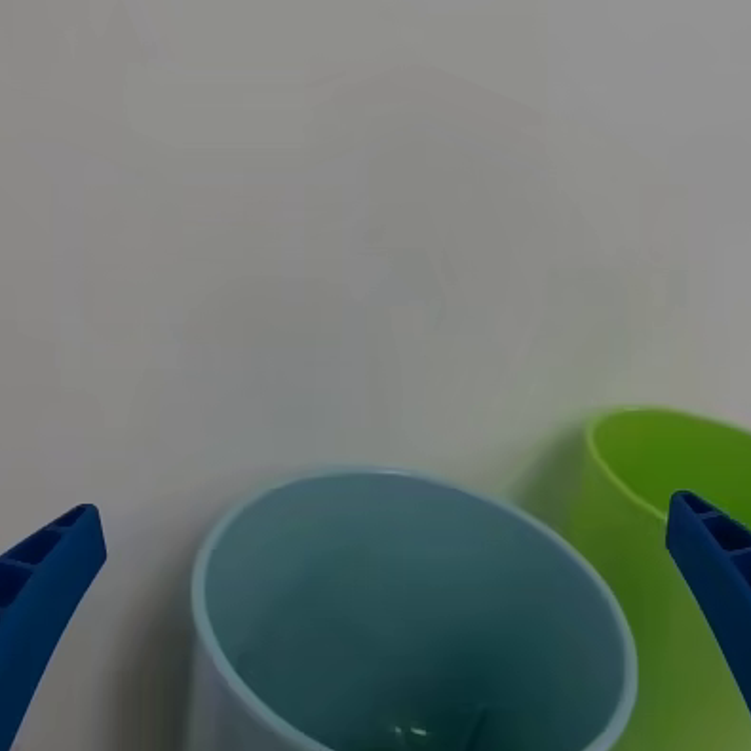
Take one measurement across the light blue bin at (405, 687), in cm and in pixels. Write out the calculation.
Physical size: about 14.7 cm
Edges: (193, 686), (627, 720)
Apparent size = sqrt((627 - 193)^2 + (720 - 686)^2) = 435 px
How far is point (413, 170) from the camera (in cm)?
31.9
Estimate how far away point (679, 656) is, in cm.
38.2
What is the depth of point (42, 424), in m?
0.27
